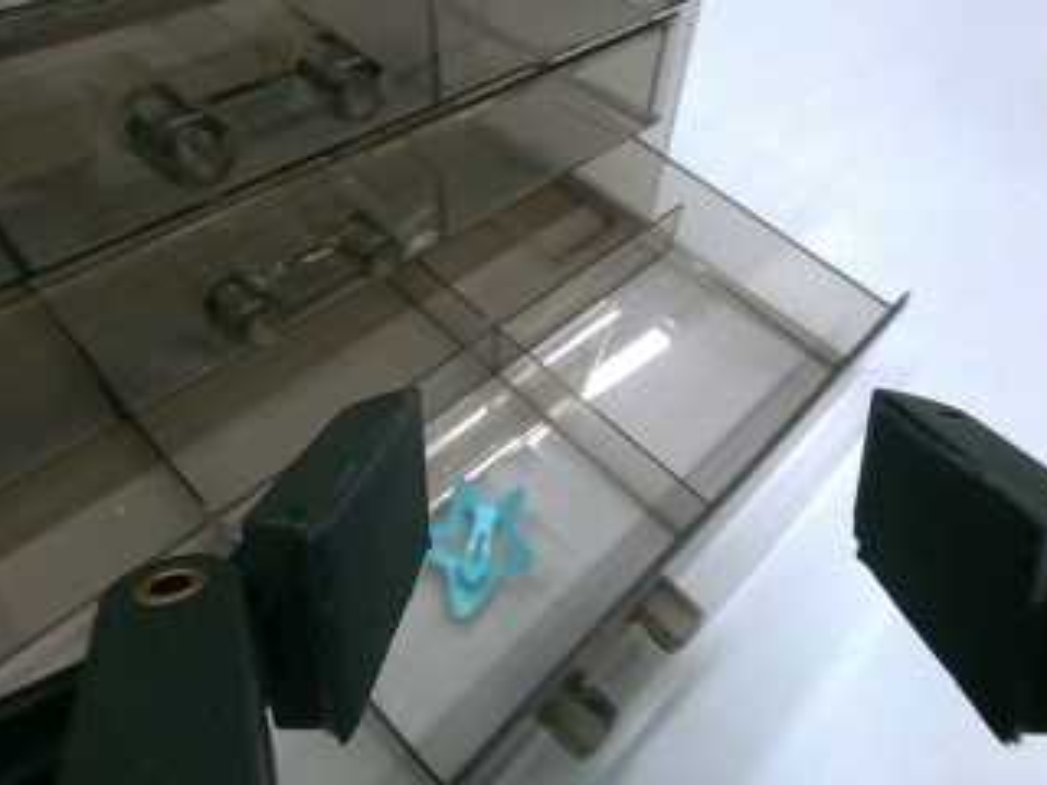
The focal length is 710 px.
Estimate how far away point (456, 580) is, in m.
0.147
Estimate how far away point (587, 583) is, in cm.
15.3
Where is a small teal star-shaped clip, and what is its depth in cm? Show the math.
Location: (472, 570)
Edge pixels: (480, 495), (480, 606)
Size in the image = 606 - 495 = 111 px
Real size ~ 2.4 cm
Depth = focal length * real size / size in the image = 710 * 2.4 / 111 = 15.4 cm
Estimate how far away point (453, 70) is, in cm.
12.9
